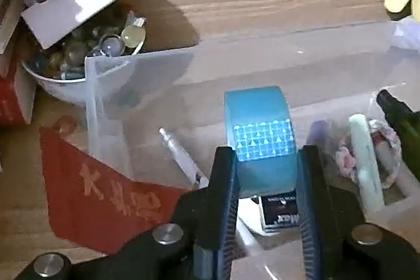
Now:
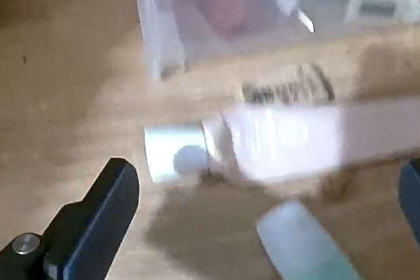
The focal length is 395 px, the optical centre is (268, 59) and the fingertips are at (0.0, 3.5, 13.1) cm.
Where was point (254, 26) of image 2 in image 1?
out of view
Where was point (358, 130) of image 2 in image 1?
out of view
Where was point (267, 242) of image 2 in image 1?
out of view
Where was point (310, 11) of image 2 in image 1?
[279, 265]
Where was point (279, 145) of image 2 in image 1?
out of view
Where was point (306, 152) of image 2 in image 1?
out of view
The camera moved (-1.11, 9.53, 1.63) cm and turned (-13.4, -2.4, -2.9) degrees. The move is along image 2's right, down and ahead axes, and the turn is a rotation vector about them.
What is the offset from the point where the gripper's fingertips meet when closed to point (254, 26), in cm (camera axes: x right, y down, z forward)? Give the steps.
Match in image 1: out of view, so can't triangulate
Depth ~ 18.9 cm
Right of the camera = (x - centre x) * depth / focal length = (254 - 268) * 18.9 / 395 = -0.7 cm
Down from the camera = (y - centre y) * depth / focal length = (26 - 59) * 18.9 / 395 = -1.6 cm
Offset = (right, down, depth) - fingertips = (-0.7, -1.6, 18.9) - (0.0, 3.5, 13.1) = (-0.7, -5.1, 5.8) cm
Between the fingers? no
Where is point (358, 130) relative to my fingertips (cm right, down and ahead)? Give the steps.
Match in image 1: out of view, so can't triangulate
Depth ~ 17.3 cm
Right of the camera = (x - centre x) * depth / focal length = (358 - 268) * 17.3 / 395 = 3.9 cm
Down from the camera = (y - centre y) * depth / focal length = (130 - 59) * 17.3 / 395 = 3.1 cm
Offset = (right, down, depth) - fingertips = (3.9, 3.1, 17.3) - (0.0, 3.5, 13.1) = (3.9, -0.4, 4.2) cm
Between the fingers? no
